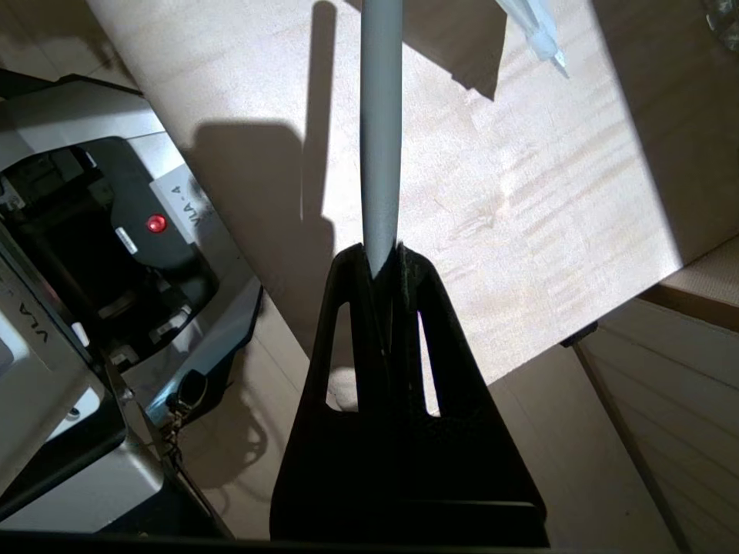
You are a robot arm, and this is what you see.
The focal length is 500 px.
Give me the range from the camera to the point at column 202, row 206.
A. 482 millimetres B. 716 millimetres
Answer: B
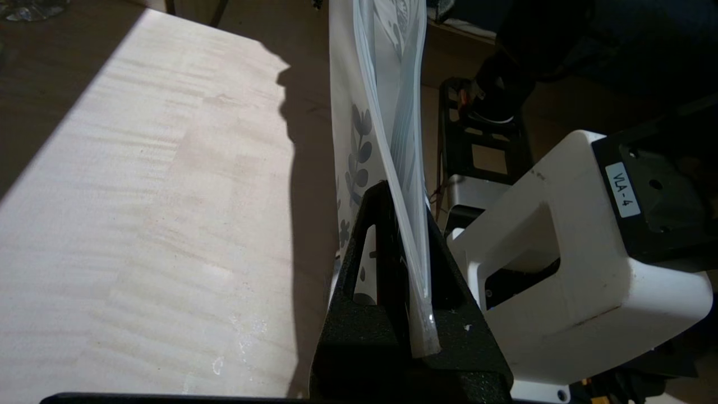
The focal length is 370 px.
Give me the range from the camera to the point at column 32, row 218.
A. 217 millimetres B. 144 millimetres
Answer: A
